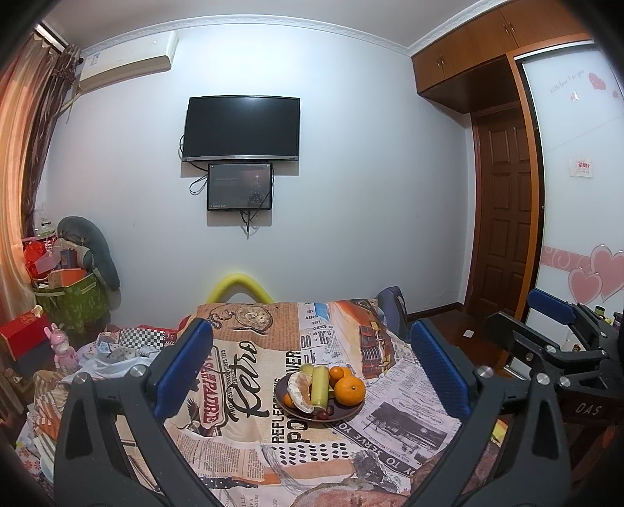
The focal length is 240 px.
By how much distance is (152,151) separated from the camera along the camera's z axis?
1.192 meters

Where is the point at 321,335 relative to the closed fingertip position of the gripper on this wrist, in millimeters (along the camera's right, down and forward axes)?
(28, 229, 586)

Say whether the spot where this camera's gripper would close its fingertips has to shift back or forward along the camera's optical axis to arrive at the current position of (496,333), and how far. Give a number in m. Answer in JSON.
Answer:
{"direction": "back", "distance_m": 0.023}

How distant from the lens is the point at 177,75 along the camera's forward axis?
1.118 metres

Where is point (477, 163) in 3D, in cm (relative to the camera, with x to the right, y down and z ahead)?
(157.7, -84.1, 177.6)

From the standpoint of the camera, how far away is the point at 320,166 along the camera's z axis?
152.6 centimetres

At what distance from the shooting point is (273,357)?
2.018ft

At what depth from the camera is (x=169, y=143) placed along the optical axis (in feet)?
3.996

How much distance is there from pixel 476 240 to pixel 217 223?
2224 mm

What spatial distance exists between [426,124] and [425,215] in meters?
0.813

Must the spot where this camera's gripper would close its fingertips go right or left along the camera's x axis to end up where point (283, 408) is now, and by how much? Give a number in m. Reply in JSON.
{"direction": "left", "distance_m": 0.056}

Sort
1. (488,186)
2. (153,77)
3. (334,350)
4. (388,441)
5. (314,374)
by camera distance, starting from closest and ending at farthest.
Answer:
(388,441) → (314,374) → (334,350) → (153,77) → (488,186)

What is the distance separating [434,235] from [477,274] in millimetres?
641

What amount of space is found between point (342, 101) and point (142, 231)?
163.8cm

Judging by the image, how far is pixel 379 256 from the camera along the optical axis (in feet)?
5.807

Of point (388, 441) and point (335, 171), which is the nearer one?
point (388, 441)

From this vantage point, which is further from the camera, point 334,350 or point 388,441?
point 334,350

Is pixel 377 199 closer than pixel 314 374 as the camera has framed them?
No

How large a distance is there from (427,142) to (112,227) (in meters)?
2.509

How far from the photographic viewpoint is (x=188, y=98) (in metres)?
1.165

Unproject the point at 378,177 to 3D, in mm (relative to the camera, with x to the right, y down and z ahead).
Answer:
(483, -543, 1656)

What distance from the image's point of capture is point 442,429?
1.067 feet

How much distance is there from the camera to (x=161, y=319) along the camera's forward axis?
1.383 m

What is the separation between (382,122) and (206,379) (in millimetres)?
1873

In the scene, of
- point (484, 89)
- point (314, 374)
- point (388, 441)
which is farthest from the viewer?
point (484, 89)

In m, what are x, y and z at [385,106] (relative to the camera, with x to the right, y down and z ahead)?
(0.568, -1.136, 1.570)

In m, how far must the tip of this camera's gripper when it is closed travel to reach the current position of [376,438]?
0.399
